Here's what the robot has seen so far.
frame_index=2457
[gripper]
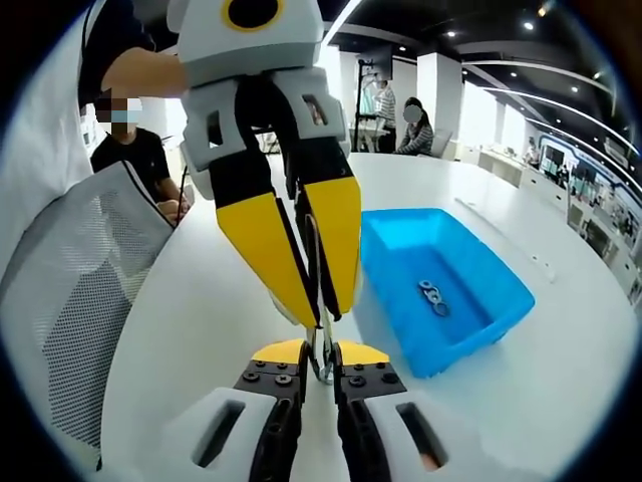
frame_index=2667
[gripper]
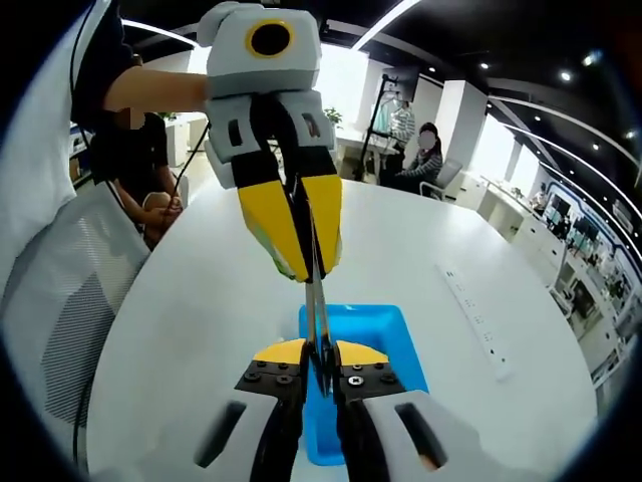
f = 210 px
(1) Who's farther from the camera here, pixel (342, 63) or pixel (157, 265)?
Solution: Pixel (342, 63)
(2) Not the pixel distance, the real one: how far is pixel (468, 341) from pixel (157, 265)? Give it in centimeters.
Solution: 52.8 centimetres
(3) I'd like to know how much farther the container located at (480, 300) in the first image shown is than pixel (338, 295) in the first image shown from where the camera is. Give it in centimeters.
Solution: 9.9 centimetres
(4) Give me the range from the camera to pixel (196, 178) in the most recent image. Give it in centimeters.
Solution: 229.2 centimetres
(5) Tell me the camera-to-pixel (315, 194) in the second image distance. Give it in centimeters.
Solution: 9.8 centimetres
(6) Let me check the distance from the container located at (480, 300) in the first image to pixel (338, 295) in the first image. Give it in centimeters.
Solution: 19.0 centimetres
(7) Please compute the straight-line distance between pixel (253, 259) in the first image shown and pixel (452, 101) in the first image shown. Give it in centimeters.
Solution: 472.2 centimetres
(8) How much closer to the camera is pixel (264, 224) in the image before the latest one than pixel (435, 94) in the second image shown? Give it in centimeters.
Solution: 307.9 centimetres
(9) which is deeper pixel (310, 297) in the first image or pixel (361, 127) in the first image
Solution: Pixel (361, 127) in the first image
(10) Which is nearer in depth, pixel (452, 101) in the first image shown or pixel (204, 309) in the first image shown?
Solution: Pixel (204, 309) in the first image shown
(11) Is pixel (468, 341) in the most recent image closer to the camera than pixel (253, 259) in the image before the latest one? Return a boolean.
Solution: False
